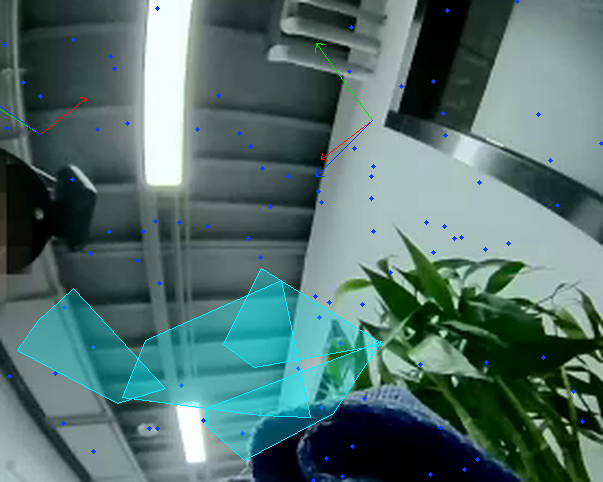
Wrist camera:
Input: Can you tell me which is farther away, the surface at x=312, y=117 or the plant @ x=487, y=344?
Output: surface at x=312, y=117
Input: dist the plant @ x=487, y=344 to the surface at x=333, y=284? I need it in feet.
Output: 5.7
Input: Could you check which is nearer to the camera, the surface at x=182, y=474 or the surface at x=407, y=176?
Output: surface at x=407, y=176
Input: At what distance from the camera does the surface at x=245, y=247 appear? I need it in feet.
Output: 8.3
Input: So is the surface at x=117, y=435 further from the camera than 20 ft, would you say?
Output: No.
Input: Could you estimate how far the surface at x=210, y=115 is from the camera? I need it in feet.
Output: 6.8
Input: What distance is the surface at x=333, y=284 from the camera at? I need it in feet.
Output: 7.2
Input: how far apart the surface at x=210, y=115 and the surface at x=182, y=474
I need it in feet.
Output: 15.3
